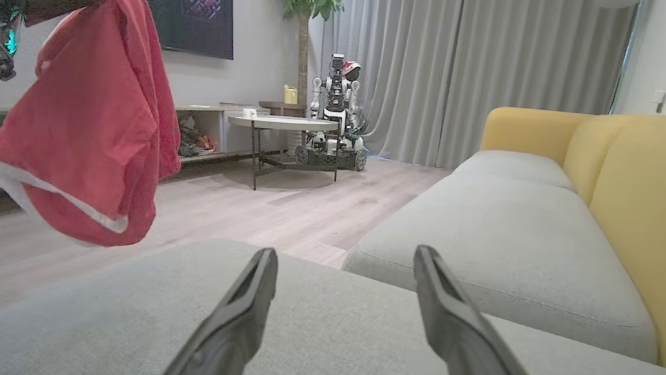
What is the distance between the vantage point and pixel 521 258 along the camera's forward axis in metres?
0.641

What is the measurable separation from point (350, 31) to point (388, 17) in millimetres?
434

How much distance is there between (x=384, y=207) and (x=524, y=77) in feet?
6.526

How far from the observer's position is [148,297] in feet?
1.415

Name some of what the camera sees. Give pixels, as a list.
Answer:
- round table (284, 123)
- garment (85, 125)

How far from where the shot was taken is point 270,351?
0.338 metres

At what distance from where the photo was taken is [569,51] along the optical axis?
2811 millimetres

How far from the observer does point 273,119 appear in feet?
7.486

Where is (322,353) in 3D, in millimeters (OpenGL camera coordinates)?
(-10, -167, -339)

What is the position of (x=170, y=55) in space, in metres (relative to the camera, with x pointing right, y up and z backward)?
(-1.099, 0.890, -2.343)

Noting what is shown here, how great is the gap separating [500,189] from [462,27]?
8.503 feet

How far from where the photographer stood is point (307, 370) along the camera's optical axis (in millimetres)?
315

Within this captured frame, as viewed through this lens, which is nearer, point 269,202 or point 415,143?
point 269,202

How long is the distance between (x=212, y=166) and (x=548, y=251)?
2625 millimetres

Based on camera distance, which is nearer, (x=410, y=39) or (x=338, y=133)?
(x=338, y=133)

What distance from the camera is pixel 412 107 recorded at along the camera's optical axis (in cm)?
351.1

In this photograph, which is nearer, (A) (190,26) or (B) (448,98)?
(A) (190,26)

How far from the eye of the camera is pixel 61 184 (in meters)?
0.325
